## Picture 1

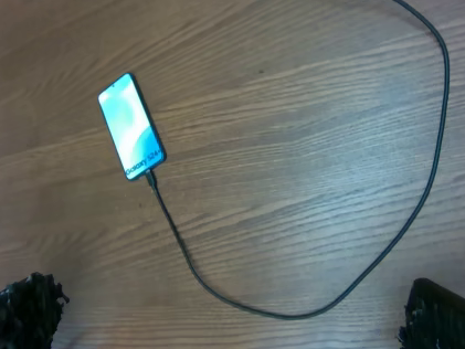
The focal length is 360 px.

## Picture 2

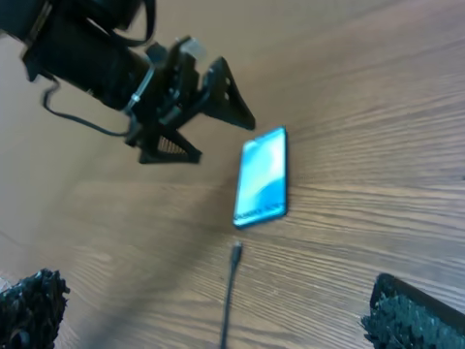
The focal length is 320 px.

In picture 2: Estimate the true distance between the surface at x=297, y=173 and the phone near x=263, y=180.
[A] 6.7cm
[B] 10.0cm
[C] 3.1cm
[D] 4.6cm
[D]

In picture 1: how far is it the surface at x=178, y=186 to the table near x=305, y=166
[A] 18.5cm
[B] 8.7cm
[A]

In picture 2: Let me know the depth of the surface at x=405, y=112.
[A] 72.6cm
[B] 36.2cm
[B]

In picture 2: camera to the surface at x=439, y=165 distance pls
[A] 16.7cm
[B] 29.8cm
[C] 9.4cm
[B]

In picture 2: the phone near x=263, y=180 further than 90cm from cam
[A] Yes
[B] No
[B]

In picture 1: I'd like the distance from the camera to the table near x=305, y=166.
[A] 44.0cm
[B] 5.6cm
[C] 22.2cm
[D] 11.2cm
[A]

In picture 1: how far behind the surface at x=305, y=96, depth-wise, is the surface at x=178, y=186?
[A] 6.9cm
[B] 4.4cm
[A]

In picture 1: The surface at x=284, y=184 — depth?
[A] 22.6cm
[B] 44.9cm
[B]

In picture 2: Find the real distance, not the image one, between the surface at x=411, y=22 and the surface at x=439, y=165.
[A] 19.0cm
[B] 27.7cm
[B]

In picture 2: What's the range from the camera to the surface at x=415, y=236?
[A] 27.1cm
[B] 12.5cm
[A]

